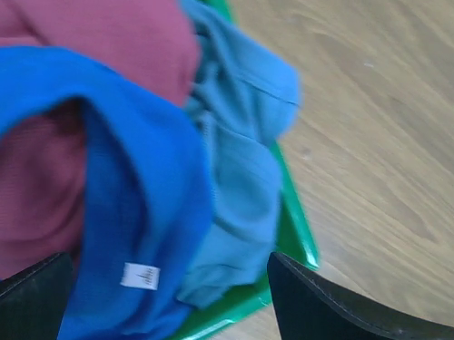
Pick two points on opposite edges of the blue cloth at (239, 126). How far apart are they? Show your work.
Actual span ≈ 14.9 cm
Edges: (238, 284), (240, 32)
Span in pixels = √((240 - 238)² + (284 - 32)²) = 252 px
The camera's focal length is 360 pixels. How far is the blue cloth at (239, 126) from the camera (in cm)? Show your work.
Distance from the camera = focal length · actual span / span in pixels = 360 · 14.9 / 252 = 21.3 cm
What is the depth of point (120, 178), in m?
0.151
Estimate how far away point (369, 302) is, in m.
0.092
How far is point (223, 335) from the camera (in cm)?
29.6
